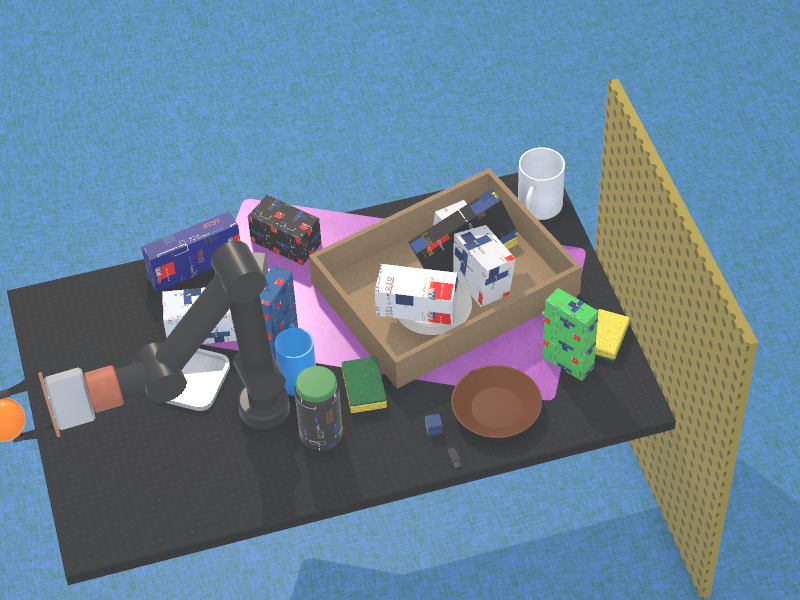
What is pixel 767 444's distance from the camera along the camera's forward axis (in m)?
4.06

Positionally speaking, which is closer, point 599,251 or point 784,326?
point 599,251

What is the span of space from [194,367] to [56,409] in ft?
1.30

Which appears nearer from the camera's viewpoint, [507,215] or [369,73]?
[507,215]

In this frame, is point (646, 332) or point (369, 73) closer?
point (646, 332)

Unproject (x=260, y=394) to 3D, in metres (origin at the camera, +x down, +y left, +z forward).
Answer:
(0.162, 0.239, 3.256)

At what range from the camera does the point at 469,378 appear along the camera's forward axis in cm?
336.4

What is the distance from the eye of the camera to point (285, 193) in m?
4.57

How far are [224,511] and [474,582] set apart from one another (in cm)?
80.9

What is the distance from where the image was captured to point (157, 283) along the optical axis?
11.557ft

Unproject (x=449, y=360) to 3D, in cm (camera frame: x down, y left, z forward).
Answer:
(10.9, -8.9, 341.2)

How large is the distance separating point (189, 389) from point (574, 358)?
687mm

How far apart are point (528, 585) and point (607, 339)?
68.4 cm

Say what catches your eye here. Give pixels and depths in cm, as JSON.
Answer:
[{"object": "mug", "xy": [541, 182], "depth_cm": 355.1}]

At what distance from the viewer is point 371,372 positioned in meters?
3.37

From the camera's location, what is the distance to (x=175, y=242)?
3497 millimetres

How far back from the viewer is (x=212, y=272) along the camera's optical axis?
3567mm

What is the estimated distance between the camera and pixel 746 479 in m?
4.00
